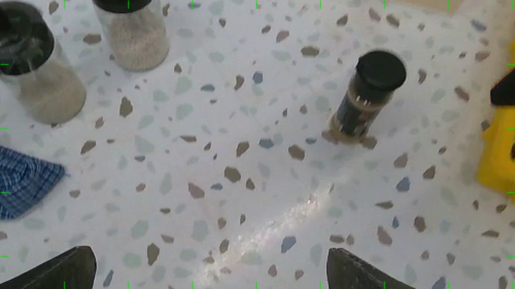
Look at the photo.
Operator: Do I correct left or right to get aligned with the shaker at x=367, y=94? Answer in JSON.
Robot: {"answer": "right"}
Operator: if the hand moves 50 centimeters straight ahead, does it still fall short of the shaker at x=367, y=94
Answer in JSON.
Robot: {"answer": false}
